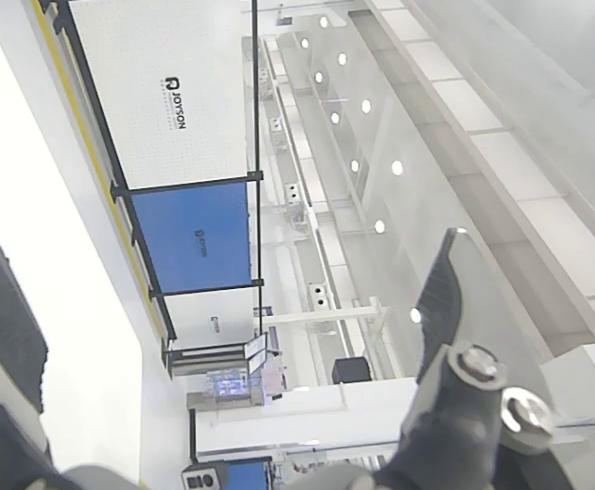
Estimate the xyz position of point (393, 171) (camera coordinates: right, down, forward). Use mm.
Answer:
(1161, -931, 5899)

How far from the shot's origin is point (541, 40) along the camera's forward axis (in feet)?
14.217

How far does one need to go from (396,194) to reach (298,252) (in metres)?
1.417

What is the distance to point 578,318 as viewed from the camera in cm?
381.3

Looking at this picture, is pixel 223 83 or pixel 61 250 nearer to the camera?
pixel 61 250

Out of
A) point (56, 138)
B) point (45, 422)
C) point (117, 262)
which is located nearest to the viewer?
point (45, 422)

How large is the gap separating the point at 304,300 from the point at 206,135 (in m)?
3.608

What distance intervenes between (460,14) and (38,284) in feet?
18.717

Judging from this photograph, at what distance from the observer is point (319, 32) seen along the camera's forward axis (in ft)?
22.738

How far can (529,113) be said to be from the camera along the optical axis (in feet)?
14.849

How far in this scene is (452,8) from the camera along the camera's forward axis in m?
5.225

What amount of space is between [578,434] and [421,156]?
295.3 centimetres

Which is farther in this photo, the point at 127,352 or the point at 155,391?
the point at 155,391

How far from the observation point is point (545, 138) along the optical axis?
4.421 metres

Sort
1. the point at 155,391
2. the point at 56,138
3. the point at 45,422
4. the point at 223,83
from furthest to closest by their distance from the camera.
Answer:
1. the point at 155,391
2. the point at 223,83
3. the point at 56,138
4. the point at 45,422

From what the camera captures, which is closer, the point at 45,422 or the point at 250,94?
the point at 45,422

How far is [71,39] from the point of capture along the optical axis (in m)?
1.923

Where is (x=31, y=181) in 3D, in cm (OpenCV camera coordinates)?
(-29.8, -7.0, 46.2)

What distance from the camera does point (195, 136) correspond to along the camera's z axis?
96.13 inches

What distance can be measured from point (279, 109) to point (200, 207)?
4.371 m

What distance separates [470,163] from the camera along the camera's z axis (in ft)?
15.998

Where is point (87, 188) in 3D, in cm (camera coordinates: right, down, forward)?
(-111.8, -29.7, 225.1)

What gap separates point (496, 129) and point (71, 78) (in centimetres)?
392.9
